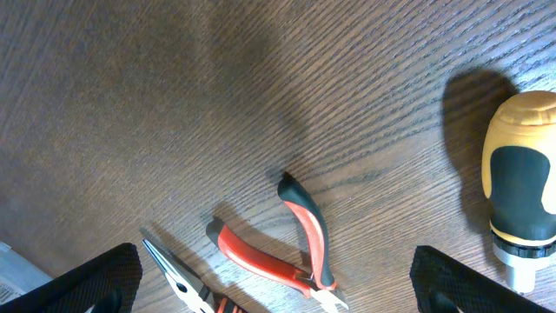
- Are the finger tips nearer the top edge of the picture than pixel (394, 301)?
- yes
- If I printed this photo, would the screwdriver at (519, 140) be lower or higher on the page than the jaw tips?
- higher
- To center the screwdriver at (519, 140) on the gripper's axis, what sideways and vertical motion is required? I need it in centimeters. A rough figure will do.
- 9cm right, 3cm up
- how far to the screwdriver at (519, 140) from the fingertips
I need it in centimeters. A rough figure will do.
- 10cm
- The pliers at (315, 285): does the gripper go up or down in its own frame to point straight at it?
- down
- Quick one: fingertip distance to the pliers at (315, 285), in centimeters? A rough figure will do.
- 10cm
